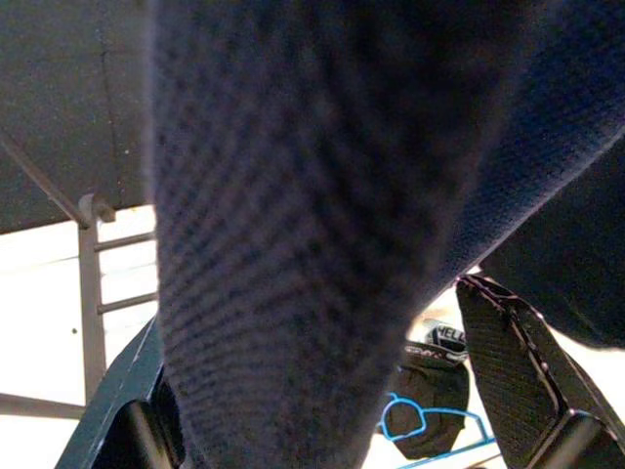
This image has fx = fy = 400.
**What's the depth to the spot at (540, 183)? (Unit: m)**
0.07 m

**Let me know the depth of the spot at (568, 155). (Unit: m)**
0.07 m

**Would you say the spot at (131, 359) is behind the spot at (89, 304), depth-wise, from the camera's view?**
no

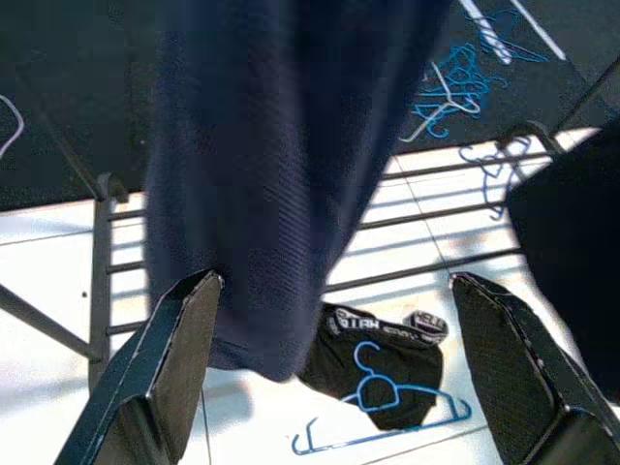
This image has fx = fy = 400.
**What's the depth to the spot at (451, 264)? (Unit: m)**
0.87 m

**Let me know the depth of the spot at (301, 65). (Unit: m)**
0.07 m

**Would you say the spot at (57, 247) is behind the spot at (455, 119), depth-wise, from the camera's view?**
no

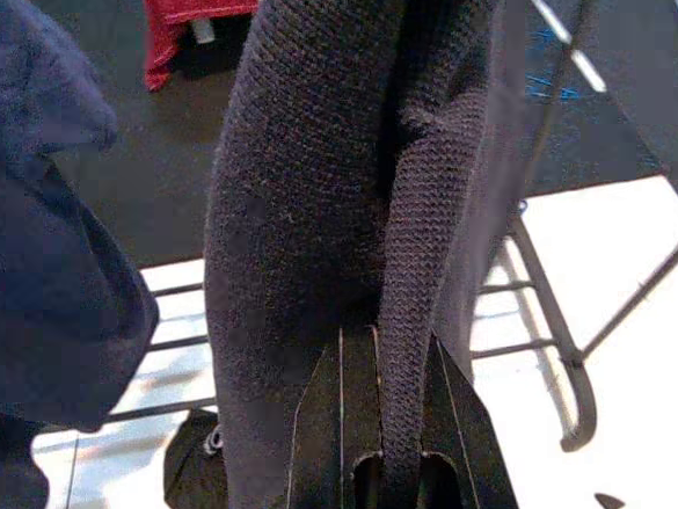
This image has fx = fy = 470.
**What's the depth to the spot at (303, 349)? (Unit: m)**
0.10 m

**Let me know the depth of the spot at (515, 388). (Unit: m)**
0.83 m

**Would you say the spot at (285, 337) is behind the spot at (443, 129), depth-wise, from the camera's view?**
yes

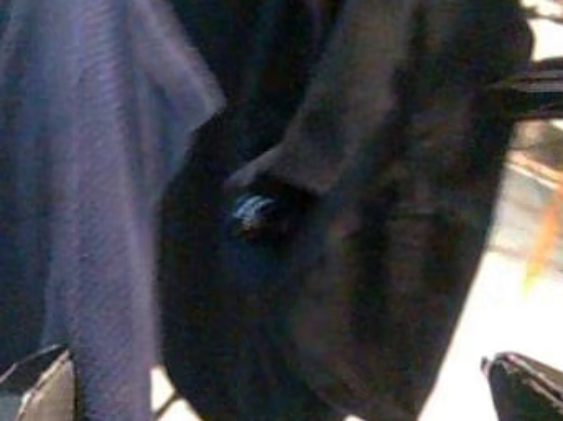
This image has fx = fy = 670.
**What's the depth to the spot at (84, 227)? (Unit: m)**
0.10 m

**Let me know the depth of the spot at (483, 78). (Unit: m)**
0.41 m

**Would you say the spot at (63, 390) is behind the spot at (116, 35), depth-wise, from the camera's view?**
no

